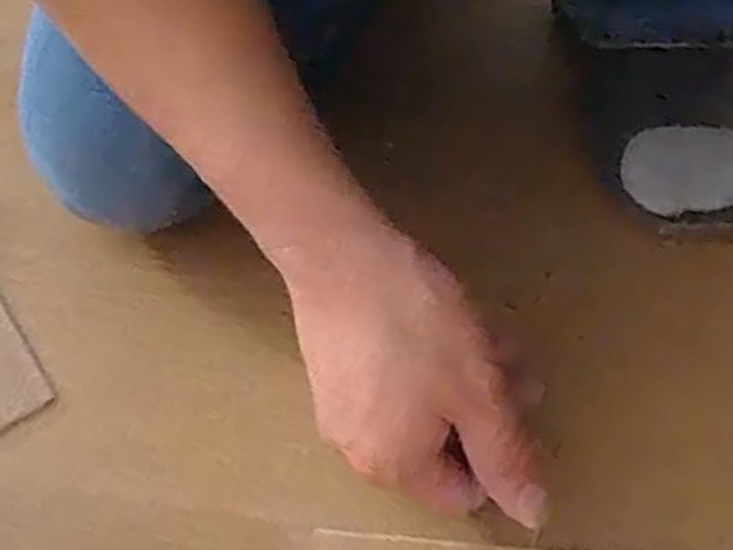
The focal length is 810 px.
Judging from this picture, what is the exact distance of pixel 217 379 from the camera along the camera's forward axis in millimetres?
398

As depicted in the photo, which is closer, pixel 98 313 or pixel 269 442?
pixel 269 442

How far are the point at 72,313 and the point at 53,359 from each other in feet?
0.096

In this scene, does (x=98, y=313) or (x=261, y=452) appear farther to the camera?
(x=98, y=313)

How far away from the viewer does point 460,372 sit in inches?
12.26

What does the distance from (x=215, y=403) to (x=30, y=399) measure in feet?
0.298

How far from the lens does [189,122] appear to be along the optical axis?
30.7cm

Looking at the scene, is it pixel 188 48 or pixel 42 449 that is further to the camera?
pixel 42 449

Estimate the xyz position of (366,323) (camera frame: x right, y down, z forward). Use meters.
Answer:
(-0.002, 0.016, 0.309)

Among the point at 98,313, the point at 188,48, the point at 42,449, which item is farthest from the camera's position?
the point at 98,313

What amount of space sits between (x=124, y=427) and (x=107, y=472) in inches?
0.86

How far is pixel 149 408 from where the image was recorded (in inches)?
15.33

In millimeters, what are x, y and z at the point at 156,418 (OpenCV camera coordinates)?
(-101, 67, 387)

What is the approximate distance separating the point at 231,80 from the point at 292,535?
192mm

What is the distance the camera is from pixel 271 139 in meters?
0.307

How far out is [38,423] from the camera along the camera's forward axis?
381 mm

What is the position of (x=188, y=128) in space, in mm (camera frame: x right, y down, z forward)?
(-70, -58, 308)

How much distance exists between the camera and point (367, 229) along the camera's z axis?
31.1cm

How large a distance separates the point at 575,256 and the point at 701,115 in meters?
0.108

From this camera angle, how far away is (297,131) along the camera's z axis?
31.1cm

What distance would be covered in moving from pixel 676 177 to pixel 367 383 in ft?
0.861

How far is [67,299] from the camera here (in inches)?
16.78

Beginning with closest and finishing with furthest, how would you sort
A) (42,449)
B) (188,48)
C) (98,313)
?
1. (188,48)
2. (42,449)
3. (98,313)
